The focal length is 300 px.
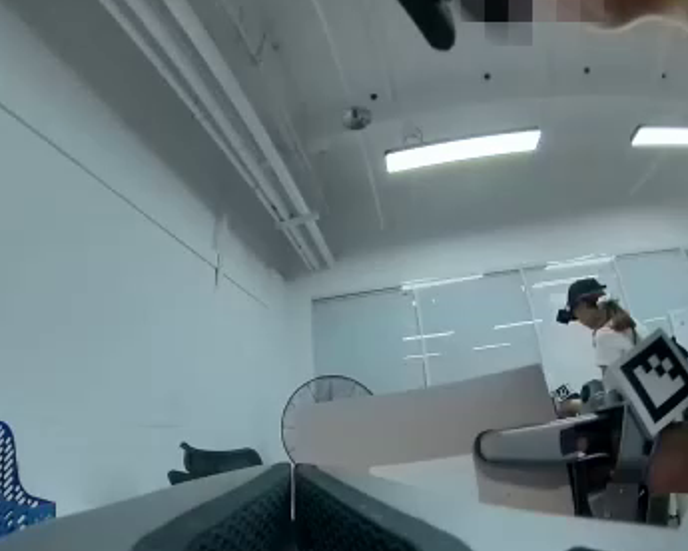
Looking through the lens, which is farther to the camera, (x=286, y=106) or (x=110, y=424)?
(x=286, y=106)

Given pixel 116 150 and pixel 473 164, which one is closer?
pixel 116 150

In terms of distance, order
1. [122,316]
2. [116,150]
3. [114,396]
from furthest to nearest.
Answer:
[116,150], [122,316], [114,396]

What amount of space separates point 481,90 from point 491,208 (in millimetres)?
1296

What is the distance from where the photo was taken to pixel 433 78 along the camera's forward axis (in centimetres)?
265.6

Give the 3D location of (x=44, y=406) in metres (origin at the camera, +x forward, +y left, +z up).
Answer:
(0.648, 1.009, -0.420)

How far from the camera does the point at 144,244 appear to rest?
1.35 metres

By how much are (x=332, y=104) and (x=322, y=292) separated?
1.94 metres

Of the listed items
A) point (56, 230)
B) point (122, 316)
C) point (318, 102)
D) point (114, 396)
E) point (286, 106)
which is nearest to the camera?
point (56, 230)

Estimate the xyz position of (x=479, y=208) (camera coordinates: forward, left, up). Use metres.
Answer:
(3.515, -1.588, 0.797)

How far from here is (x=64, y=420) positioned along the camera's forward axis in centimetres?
70.6

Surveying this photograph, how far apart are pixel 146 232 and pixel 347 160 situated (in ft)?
8.21

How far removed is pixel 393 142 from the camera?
3232 millimetres

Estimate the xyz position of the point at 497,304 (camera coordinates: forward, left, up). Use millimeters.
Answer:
(3045, -1592, -263)

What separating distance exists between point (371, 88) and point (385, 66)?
0.24 m

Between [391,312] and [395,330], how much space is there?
0.20 m

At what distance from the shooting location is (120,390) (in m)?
1.00

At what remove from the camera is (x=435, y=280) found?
10.592 feet

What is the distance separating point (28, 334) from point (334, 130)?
3.02 meters

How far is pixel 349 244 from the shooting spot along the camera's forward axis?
357.5 cm

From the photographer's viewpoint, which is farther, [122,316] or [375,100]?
[375,100]

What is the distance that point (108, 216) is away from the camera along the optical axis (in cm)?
113.7

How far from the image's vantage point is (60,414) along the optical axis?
699 mm
